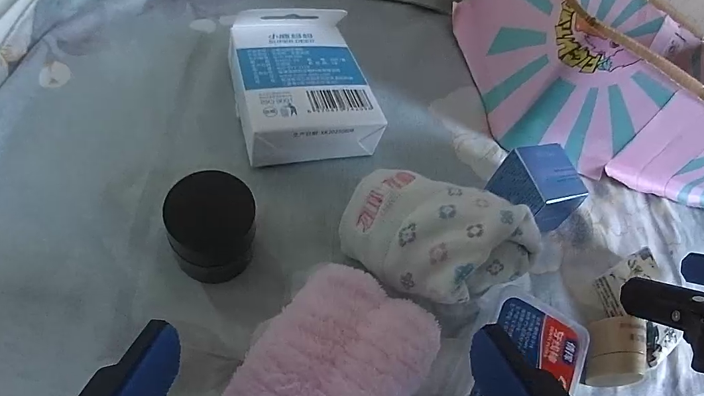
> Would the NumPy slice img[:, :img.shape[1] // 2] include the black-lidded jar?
yes
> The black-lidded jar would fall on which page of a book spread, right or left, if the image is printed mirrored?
right
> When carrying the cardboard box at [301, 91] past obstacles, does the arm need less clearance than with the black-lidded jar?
no
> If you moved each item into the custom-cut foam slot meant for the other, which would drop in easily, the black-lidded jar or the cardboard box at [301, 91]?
the black-lidded jar
